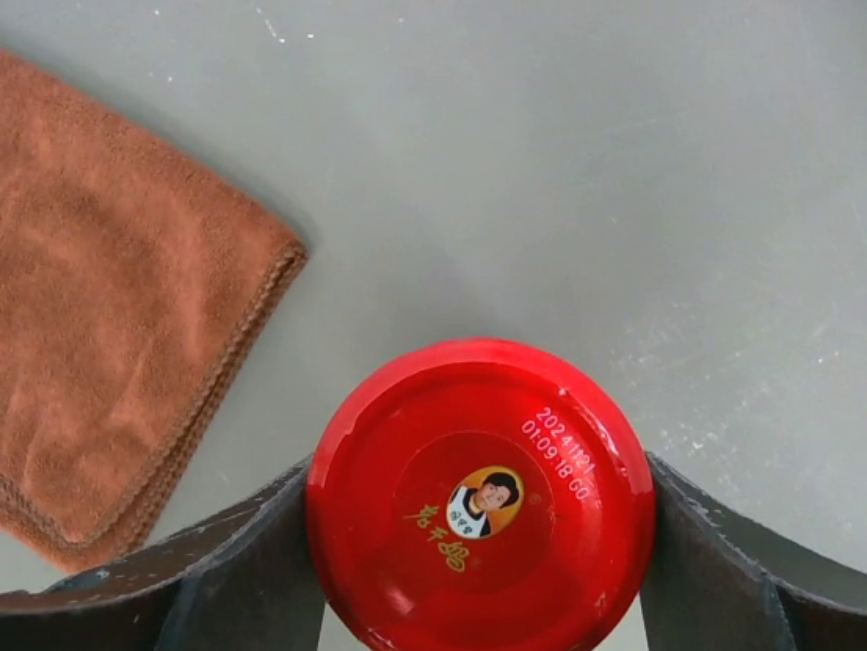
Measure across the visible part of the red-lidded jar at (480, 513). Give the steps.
Physical size ~ 6.4 cm
Opposite edges: (308, 513), (652, 513)
Size in pixels = 652 - 308 = 344 px
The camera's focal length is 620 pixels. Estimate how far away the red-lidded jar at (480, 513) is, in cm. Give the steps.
Distance = focal length * physical size / size in pixels = 620 * 6.4 / 344 = 11.5 cm
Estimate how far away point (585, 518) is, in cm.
11.4
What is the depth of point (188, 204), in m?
0.242
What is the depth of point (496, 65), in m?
0.247
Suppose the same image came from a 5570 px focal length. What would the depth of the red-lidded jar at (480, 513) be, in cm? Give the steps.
Distance = focal length * physical size / size in pixels = 5570 * 6.4 / 344 = 103.6 cm
